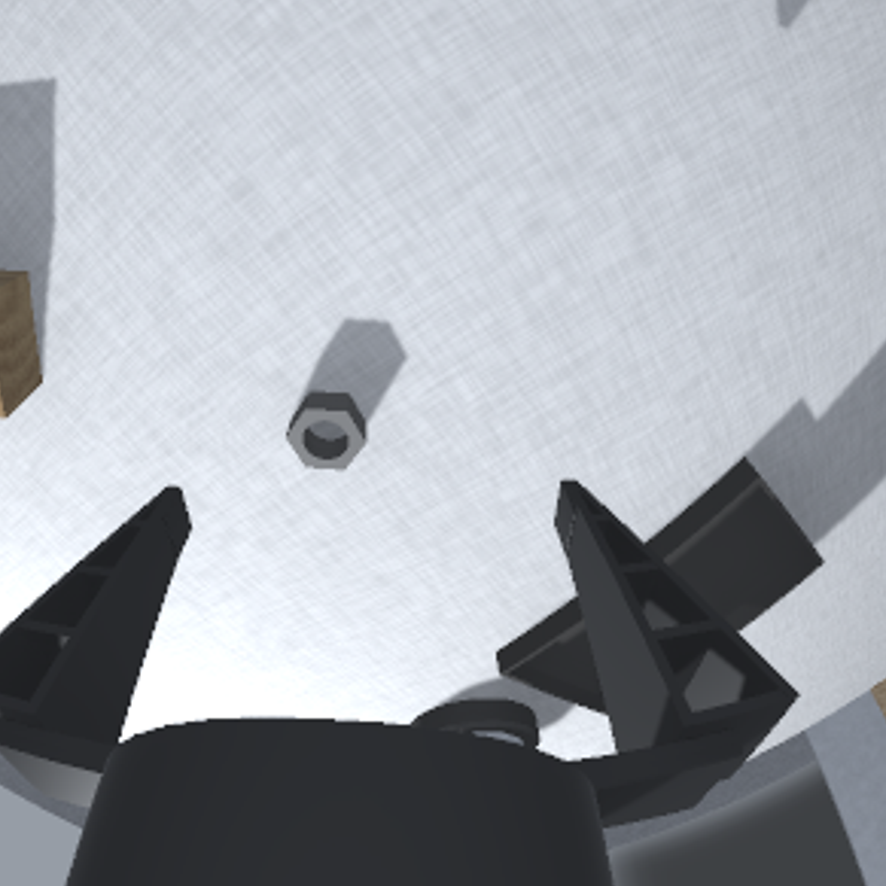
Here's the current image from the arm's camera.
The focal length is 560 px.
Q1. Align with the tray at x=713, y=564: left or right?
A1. right

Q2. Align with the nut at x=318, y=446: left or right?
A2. left

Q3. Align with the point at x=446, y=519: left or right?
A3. right

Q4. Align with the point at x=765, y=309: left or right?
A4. right

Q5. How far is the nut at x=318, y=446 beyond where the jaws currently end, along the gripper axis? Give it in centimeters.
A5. 6.0

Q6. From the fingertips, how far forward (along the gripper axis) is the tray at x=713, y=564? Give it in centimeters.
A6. 6.8

